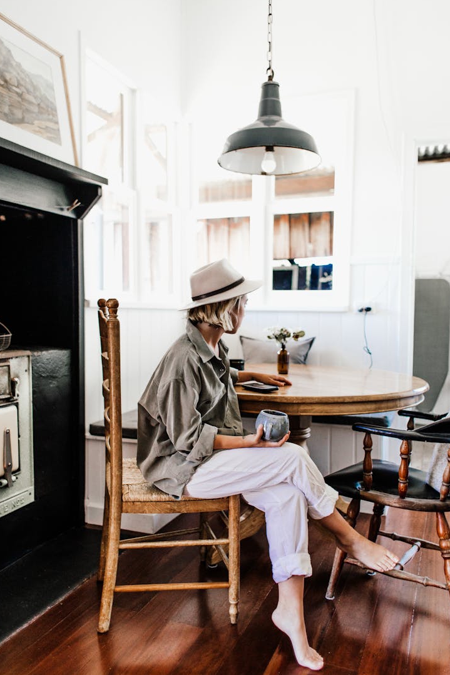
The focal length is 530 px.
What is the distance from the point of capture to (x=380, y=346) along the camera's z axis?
396 cm

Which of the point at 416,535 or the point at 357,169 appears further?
the point at 357,169

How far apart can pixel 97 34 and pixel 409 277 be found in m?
2.60

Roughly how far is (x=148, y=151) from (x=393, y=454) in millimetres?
2933

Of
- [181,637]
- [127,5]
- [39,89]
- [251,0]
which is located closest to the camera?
[181,637]

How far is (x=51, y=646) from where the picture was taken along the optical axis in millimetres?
1859

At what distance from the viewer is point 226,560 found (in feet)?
7.07

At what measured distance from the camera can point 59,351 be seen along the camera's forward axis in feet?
9.11

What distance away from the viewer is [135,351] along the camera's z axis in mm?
3633

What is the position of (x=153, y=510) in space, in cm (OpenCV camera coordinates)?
(-27, 64, 199)

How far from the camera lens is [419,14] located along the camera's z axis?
3740mm

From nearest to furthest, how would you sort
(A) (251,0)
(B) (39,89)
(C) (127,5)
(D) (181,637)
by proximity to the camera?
(D) (181,637)
(B) (39,89)
(C) (127,5)
(A) (251,0)

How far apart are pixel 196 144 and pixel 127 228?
120 cm

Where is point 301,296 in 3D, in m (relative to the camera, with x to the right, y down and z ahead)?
(0.61, -0.33, 4.28)

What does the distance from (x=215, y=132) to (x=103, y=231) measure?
1.62 meters

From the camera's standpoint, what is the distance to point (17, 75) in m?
2.46

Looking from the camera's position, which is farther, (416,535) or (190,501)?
(416,535)

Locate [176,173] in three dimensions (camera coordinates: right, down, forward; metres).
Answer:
(-0.40, -1.36, 4.41)

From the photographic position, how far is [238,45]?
4246 millimetres

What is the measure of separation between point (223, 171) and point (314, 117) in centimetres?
83

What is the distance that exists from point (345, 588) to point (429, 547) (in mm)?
416

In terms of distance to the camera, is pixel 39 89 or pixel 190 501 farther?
pixel 39 89

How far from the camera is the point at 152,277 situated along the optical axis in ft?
13.4
